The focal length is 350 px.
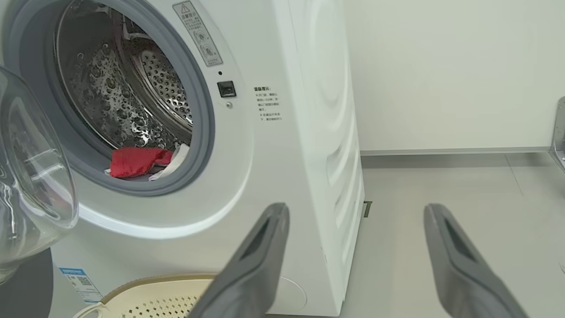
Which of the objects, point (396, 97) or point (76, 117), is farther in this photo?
point (396, 97)

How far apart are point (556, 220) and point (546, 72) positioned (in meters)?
0.40

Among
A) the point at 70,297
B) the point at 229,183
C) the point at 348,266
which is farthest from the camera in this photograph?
the point at 70,297

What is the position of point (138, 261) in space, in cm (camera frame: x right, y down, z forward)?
(-27.0, 19.5, 68.4)

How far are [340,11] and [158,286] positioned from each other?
0.66m

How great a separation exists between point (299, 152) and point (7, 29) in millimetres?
439

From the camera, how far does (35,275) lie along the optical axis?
16.97 inches

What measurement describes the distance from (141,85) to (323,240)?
0.50 meters

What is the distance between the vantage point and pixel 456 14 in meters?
0.88

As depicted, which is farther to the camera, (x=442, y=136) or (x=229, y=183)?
(x=442, y=136)

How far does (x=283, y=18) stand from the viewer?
43.1 cm

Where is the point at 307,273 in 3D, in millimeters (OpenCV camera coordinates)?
(41, 197, 577)

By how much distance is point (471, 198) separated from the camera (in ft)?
2.99

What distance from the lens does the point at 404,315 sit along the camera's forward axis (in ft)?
1.98

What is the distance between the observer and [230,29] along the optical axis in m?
0.44

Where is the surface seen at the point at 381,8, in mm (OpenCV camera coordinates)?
(261, -392, 933)

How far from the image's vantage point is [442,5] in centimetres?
88.0

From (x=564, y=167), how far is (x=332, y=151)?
2.401 feet

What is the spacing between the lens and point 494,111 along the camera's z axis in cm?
93.9

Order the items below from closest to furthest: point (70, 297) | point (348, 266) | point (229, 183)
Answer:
point (229, 183) < point (348, 266) < point (70, 297)

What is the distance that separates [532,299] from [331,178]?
1.496 ft

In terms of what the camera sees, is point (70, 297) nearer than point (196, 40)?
No

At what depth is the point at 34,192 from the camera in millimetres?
418
